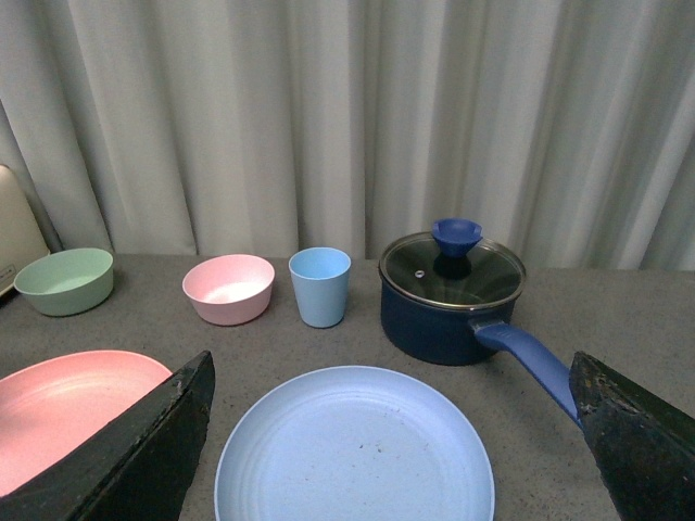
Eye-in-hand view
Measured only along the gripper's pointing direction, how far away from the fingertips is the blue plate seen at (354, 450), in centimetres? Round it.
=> approx. 18 centimetres
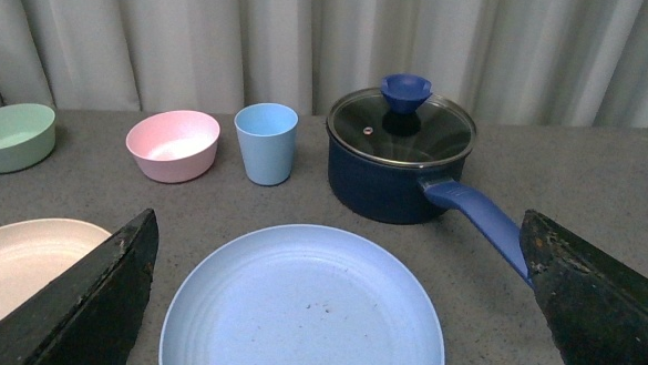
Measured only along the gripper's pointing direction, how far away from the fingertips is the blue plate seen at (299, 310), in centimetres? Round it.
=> approx. 18 centimetres
